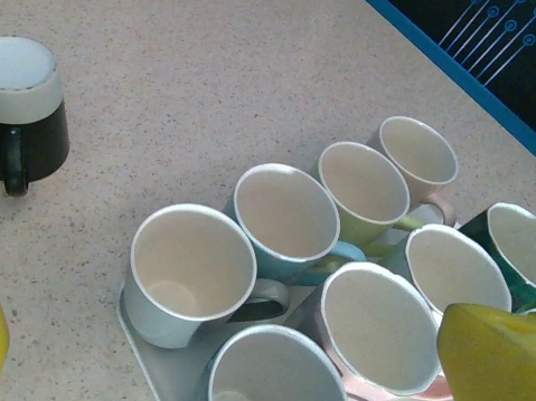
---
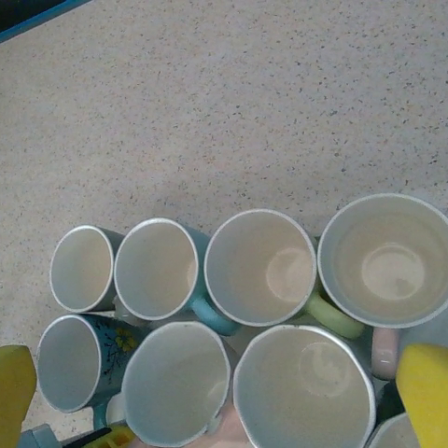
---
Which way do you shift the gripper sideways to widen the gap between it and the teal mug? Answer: Right
